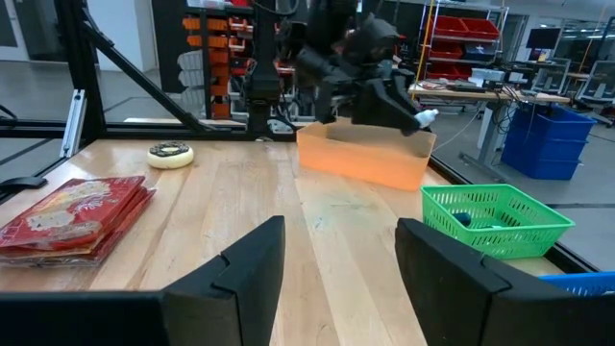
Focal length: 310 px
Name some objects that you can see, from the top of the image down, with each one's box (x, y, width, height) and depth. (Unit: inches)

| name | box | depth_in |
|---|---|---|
| red storage bin | [428, 15, 41, 22] | 137.1 |
| red storage bin | [461, 18, 39, 21] | 138.5 |
| orange storage bin | [183, 18, 17, 12] | 100.8 |
| black computer monitor | [527, 28, 34, 21] | 143.9 |
| red storage bin | [430, 41, 33, 18] | 137.9 |
| orange storage bin | [209, 50, 20, 14] | 100.0 |
| red storage bin | [427, 63, 31, 17] | 135.0 |
| red storage bin | [455, 64, 17, 16] | 134.1 |
| orange storage bin | [211, 65, 18, 12] | 102.7 |
| blue plastic crate | [511, 104, 85, 36] | 99.9 |
| blue plastic crate | [504, 127, 83, 34] | 113.3 |
| blue plastic crate | [502, 148, 78, 32] | 109.5 |
| red plastic packet | [0, 176, 144, 74] | 14.1 |
| green plastic basket | [421, 185, 154, 74] | 17.8 |
| blue plastic crate | [540, 272, 75, 24] | 11.2 |

